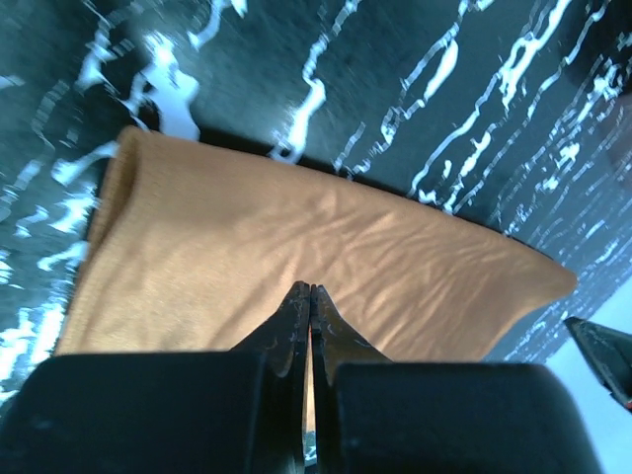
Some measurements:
Prompt: Which way is the large orange-brown soft cloth napkin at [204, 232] from the gripper, left or right? Format: JSON
Response: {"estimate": "left"}

Prompt: How far does the hand have to reach forward to get level with the large orange-brown soft cloth napkin (millimeters)? Format: JSON
Response: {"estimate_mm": 31}

